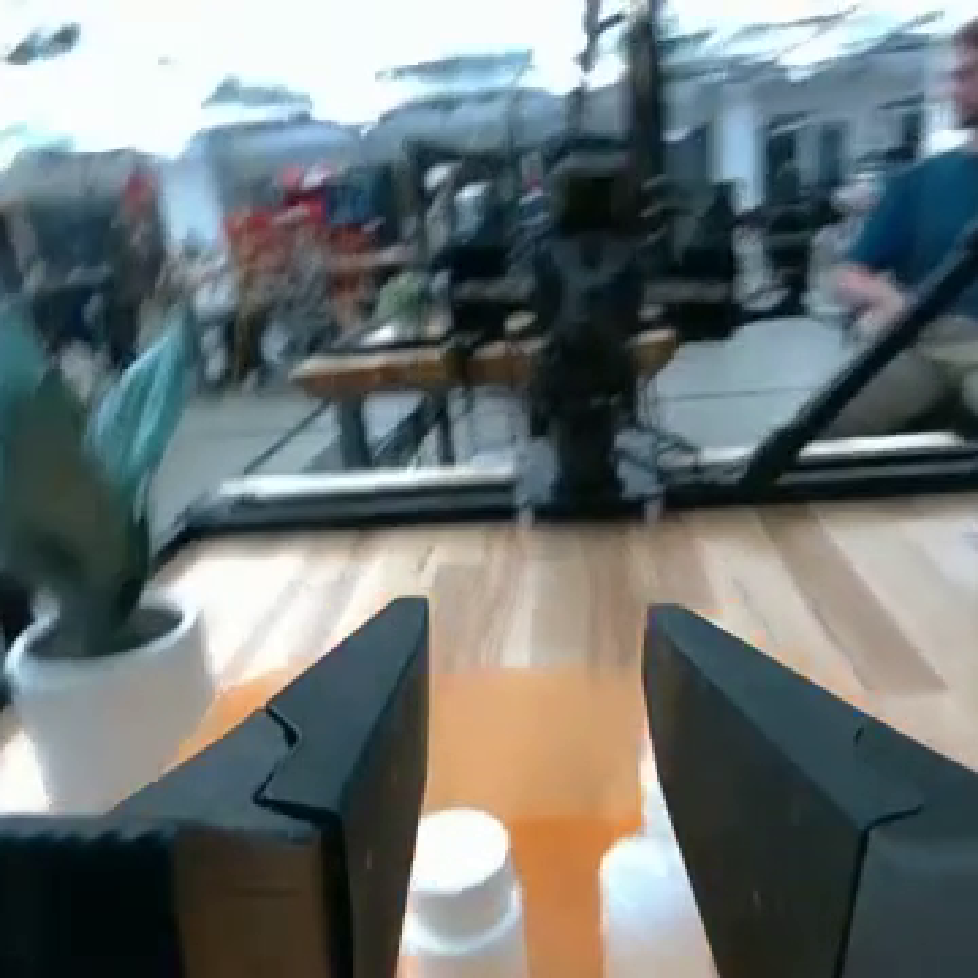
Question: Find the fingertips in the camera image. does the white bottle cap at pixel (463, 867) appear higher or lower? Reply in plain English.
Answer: In the camera image, the white bottle cap at pixel (463, 867) appears lower than the fingertips.

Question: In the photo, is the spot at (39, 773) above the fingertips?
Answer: No.

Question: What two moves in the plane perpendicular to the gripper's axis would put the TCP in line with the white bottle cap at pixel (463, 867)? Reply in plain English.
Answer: 1.2 cm to the left and 14.6 cm down.

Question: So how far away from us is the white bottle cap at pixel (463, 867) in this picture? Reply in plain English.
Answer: 27.2 cm from the camera.

